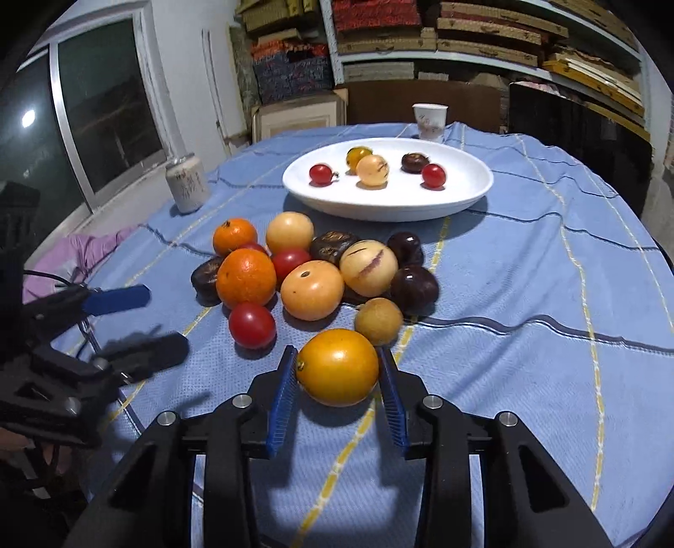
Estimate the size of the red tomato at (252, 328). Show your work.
Real size ≈ 2.9 cm
Endpoints: (252, 303), (252, 349)
Size in the image = 349 − 303 = 46 px
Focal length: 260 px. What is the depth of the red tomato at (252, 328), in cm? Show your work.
Distance from the camera = focal length × real size / size in the image = 260 × 2.9 / 46 = 16.4 cm
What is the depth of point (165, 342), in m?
0.101
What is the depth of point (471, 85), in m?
0.862
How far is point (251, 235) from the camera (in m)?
0.229
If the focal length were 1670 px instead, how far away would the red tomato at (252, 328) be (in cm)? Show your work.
Distance from the camera = focal length × real size / size in the image = 1670 × 2.9 / 46 = 105.3 cm
